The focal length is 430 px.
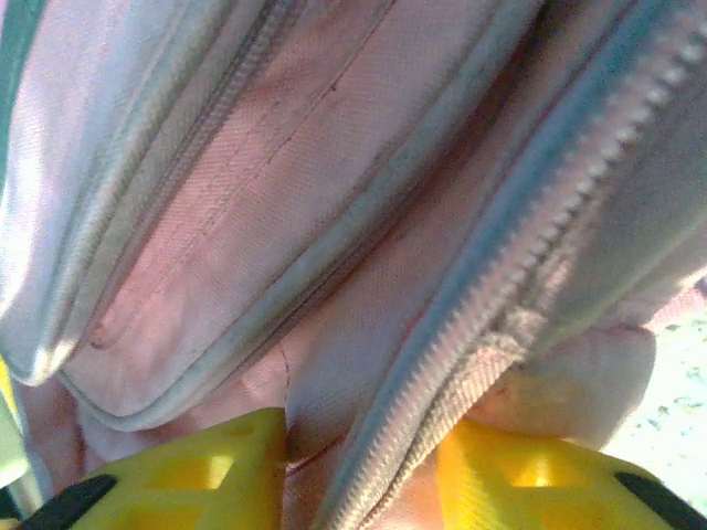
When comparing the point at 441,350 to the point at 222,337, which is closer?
the point at 441,350

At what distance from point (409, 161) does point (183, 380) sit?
0.259 ft

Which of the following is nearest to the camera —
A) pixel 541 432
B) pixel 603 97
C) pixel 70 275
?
pixel 603 97

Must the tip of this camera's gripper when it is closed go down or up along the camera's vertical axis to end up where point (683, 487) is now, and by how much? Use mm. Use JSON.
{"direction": "down", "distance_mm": 22}

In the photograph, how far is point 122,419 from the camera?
0.127 m

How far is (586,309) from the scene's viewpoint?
6.8cm

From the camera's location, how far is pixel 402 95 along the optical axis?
0.074 meters

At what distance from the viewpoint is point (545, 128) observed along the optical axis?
0.061 m

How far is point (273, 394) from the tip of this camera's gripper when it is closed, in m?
0.025

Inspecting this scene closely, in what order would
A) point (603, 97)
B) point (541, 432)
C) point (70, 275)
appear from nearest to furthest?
point (603, 97)
point (541, 432)
point (70, 275)

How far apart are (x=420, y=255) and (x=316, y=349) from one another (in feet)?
0.101

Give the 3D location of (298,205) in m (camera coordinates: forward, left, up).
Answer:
(0.084, 0.011, 0.012)

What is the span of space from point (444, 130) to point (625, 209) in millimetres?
30

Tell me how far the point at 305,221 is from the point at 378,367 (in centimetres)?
3.1

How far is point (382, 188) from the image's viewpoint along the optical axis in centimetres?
7.8

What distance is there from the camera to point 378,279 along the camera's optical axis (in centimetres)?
8.5

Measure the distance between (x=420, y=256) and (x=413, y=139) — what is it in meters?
0.021

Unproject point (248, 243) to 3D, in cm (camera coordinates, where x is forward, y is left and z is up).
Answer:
(9.1, 2.3, 0.5)

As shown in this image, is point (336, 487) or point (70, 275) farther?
point (70, 275)

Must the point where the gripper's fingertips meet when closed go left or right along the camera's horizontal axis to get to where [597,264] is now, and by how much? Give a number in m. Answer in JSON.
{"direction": "right", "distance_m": 0.035}

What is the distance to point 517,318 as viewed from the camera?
6.5 centimetres

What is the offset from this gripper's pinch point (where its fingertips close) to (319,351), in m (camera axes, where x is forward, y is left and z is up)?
(-0.001, 0.009, 0.017)

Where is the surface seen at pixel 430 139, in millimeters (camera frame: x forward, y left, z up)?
(74, -13, 22)

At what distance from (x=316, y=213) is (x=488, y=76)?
0.124 feet

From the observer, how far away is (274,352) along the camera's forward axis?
102 mm

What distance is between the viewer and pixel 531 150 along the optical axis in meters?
0.062

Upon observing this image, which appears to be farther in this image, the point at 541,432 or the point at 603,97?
the point at 541,432
